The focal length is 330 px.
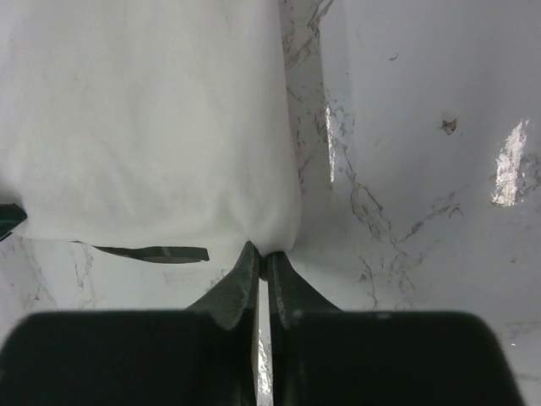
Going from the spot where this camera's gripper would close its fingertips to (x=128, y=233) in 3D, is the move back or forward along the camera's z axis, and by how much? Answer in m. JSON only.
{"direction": "forward", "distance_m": 0.042}

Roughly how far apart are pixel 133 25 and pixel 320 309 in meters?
0.14

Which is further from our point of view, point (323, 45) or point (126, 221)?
point (126, 221)

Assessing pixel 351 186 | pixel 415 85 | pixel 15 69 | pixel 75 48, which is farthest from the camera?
pixel 15 69

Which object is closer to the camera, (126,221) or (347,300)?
(347,300)

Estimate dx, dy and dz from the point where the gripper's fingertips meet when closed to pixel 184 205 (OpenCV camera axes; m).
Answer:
(-0.039, -0.020, 0.011)

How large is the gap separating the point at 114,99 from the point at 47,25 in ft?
0.17

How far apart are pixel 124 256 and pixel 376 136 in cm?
17.9

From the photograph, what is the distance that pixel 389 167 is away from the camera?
0.383 feet

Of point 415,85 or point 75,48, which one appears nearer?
point 415,85

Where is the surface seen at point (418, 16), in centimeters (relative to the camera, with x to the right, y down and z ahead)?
(4.5, -5.6, 9.8)

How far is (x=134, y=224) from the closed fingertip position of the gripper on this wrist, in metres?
0.08

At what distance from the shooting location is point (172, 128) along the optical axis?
15.0 cm

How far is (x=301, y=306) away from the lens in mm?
79

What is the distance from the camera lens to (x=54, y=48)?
0.17 meters

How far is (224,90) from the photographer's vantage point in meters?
0.13

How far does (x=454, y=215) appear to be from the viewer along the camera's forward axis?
0.366 ft

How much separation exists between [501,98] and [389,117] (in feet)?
0.10

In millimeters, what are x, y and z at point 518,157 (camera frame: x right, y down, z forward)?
(75, -14, 98)

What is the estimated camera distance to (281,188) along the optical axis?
0.13 meters

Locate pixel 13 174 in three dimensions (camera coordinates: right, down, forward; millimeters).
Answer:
(-182, -21, 233)

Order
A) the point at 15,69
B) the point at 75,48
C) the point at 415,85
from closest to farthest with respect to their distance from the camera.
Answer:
the point at 415,85, the point at 75,48, the point at 15,69

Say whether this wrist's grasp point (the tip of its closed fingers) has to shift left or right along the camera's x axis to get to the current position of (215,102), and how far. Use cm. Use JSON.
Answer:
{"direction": "left", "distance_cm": 2.0}

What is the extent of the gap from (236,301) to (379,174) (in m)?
0.07

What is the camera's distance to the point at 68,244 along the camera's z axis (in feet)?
0.82

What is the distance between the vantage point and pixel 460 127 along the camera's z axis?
10.2cm

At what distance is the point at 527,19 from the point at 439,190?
5.2 centimetres
